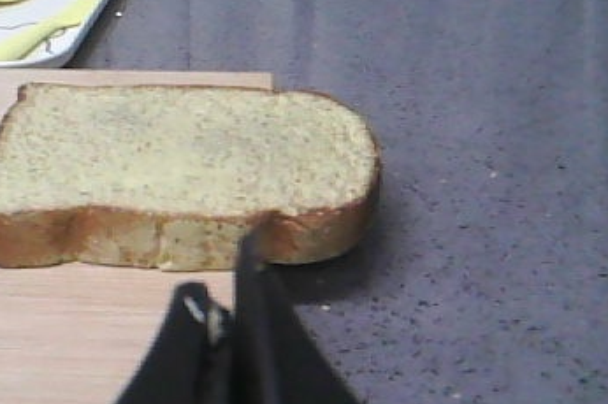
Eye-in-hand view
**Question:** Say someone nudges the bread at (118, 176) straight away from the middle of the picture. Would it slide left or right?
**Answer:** Left

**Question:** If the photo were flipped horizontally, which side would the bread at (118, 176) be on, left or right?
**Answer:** Right

